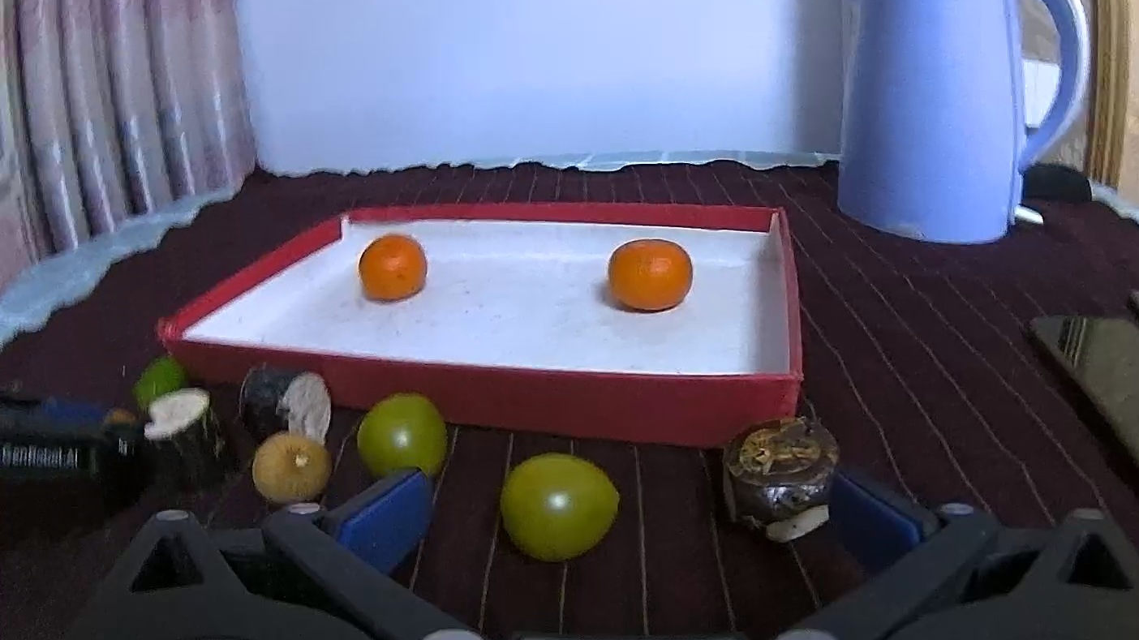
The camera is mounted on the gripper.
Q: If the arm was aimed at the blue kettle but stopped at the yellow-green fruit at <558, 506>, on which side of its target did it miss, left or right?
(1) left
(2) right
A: 1
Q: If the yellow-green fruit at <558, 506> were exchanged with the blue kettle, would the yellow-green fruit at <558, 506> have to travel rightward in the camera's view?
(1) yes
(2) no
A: 1
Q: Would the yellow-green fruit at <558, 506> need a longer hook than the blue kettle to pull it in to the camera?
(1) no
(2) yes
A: 1
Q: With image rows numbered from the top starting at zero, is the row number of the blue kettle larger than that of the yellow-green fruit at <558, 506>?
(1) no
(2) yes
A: 1
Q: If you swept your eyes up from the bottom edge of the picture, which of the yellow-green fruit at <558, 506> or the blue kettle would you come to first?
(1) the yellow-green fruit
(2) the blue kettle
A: 1
